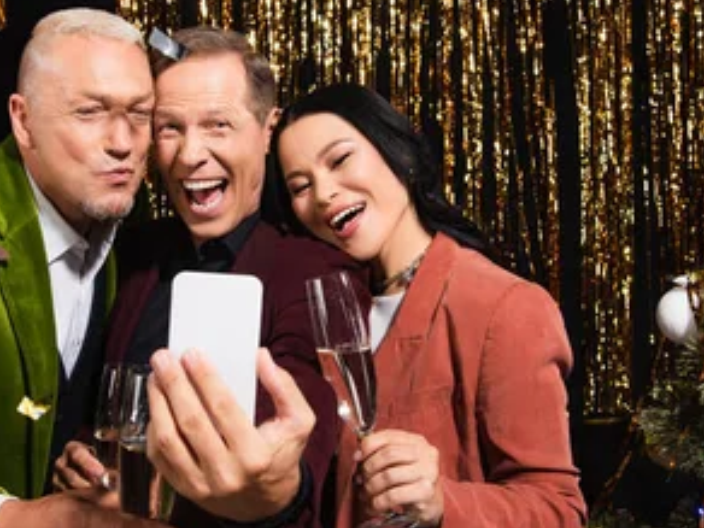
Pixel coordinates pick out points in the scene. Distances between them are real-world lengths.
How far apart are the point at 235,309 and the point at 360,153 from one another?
760 mm

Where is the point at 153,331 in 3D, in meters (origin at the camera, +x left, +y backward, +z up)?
(0.36, -2.10, -0.12)

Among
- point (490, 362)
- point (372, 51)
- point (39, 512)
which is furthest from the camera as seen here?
point (372, 51)

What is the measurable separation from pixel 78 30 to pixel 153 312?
536mm

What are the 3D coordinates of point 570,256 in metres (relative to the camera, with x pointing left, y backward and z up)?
(-0.59, -3.28, 0.02)

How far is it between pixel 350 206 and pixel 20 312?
2.08 ft

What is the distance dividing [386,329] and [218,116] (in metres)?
0.51

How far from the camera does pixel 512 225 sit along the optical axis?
326cm

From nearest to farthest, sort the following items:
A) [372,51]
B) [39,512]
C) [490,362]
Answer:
[39,512]
[490,362]
[372,51]

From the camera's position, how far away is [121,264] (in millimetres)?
2336

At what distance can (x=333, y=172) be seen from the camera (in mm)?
2244

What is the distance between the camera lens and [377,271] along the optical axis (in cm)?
233

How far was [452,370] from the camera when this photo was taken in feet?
6.87

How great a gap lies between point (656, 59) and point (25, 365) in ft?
6.56

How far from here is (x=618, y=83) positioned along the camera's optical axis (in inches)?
128

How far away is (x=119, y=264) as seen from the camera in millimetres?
2340

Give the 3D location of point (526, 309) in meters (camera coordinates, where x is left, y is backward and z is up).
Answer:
(-0.30, -2.09, -0.08)

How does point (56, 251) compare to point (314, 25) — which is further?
point (314, 25)

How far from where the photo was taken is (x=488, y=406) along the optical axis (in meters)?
2.04

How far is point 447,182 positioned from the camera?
10.6 feet

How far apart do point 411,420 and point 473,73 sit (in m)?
1.40

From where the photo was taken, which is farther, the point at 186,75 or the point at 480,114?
the point at 480,114

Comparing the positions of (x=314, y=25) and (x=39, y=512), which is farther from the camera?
(x=314, y=25)
